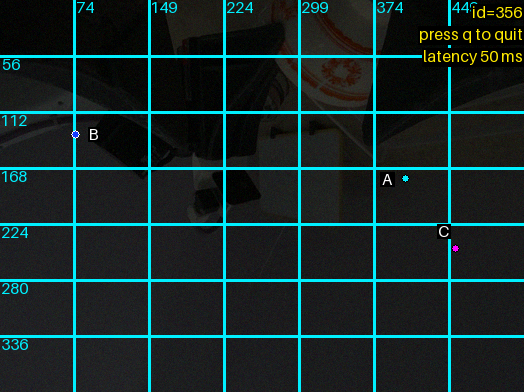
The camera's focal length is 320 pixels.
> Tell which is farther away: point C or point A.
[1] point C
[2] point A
2
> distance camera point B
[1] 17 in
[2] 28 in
2
